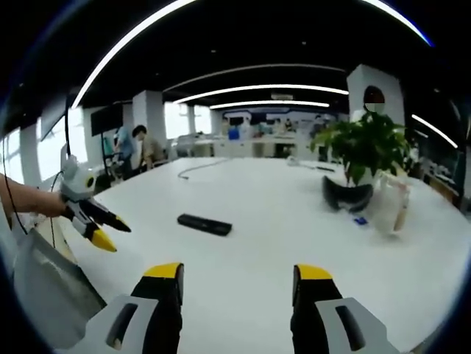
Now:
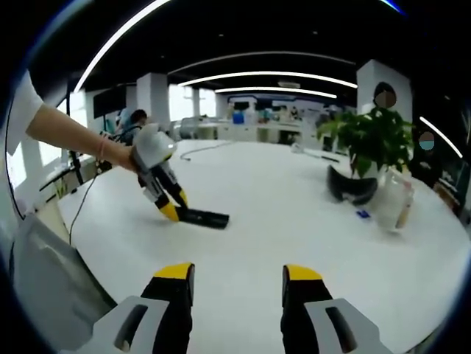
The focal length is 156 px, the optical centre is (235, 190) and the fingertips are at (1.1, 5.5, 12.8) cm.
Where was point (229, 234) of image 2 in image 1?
[231, 243]
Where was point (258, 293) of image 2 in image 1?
[261, 298]
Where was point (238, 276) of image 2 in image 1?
[241, 281]
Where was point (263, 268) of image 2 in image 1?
[264, 274]
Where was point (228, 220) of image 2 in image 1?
[230, 228]
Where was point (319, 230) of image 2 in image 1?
[317, 239]
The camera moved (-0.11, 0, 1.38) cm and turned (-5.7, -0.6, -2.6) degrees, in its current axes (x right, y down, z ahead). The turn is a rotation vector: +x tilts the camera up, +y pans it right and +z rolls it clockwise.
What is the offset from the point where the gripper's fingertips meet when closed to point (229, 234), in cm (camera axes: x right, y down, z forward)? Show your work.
Match in image 1: (231, 243)
Lens distortion: small
Corrected for the turn = (231, 243) rotated by (5.7, 0.6, 2.6) degrees = (231, 226)
Disparity in y = 226 - 234 = -8 px, too small to triangulate
Depth by eye: about 29.6 cm
Right of the camera: about -1.2 cm
Down from the camera: about 8.6 cm
Offset = (right, down, depth) - fingertips = (-1.2, 8.6, 29.6) - (1.1, 5.5, 12.8) = (-2.3, 3.1, 16.8) cm
If I closed now, would that point be between the fingertips? no
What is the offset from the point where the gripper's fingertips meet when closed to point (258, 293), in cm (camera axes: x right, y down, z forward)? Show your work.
Match in image 1: (261, 298)
Lens distortion: too large to triangulate
Depth by eye: about 18.4 cm
Right of the camera: about 3.2 cm
Down from the camera: about 14.5 cm
Offset = (right, down, depth) - fingertips = (3.2, 14.5, 18.4) - (1.1, 5.5, 12.8) = (2.1, 9.0, 5.6) cm
If I closed now, would that point be between the fingertips? no
